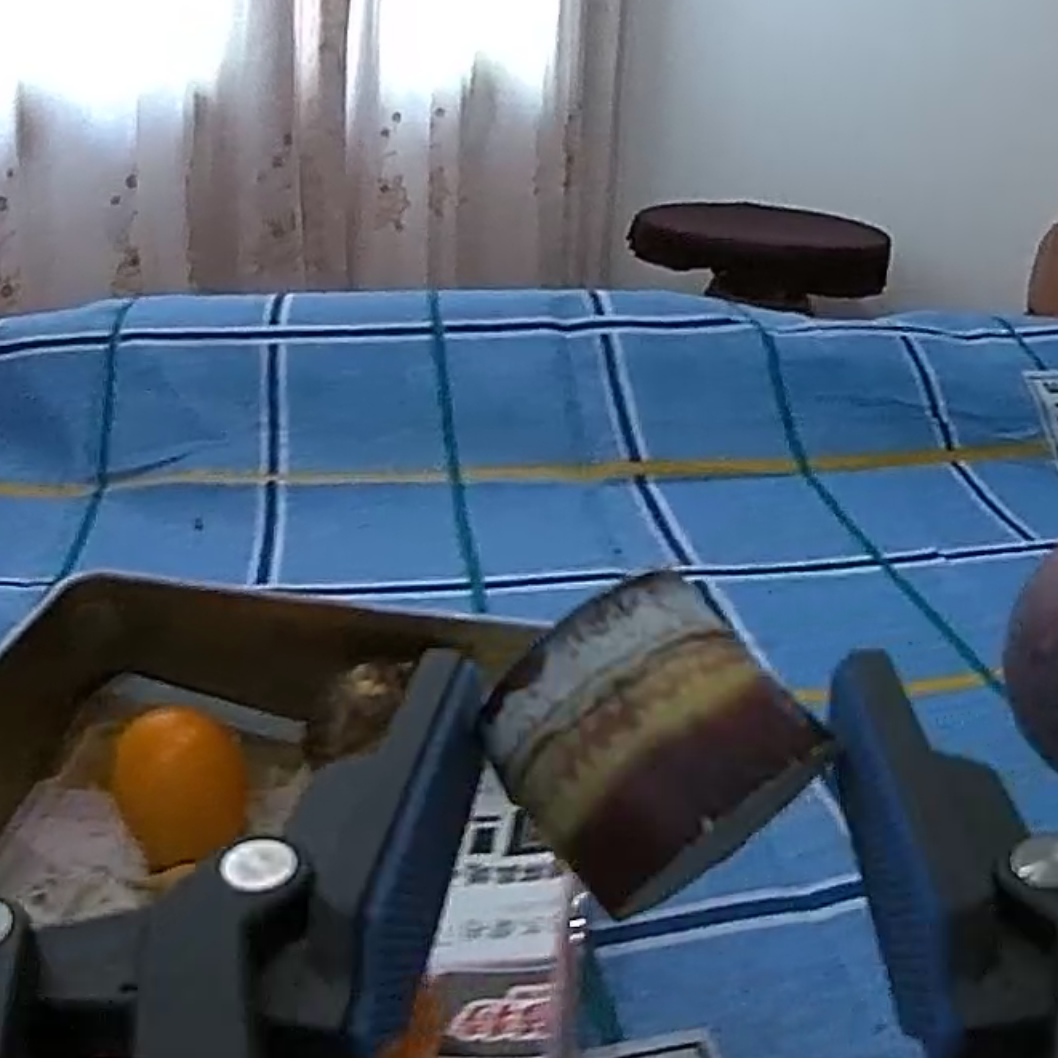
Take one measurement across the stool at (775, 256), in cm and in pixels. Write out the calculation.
Real span ≈ 58.4 cm
Opposite edges: (629, 232), (886, 275)
Apparent span = sqrt((886 - 629)^2 + (275 - 232)^2) = 261 px
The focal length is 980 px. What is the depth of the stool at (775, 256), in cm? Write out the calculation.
Distance from the camera = focal length * real span / apparent span = 980 * 58.4 / 261 = 219.3 cm
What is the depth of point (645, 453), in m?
0.43
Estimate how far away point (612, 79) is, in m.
2.40
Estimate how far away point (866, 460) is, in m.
0.45
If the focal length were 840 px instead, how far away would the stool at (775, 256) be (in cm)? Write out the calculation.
Distance from the camera = focal length * real span / apparent span = 840 * 58.4 / 261 = 188.0 cm
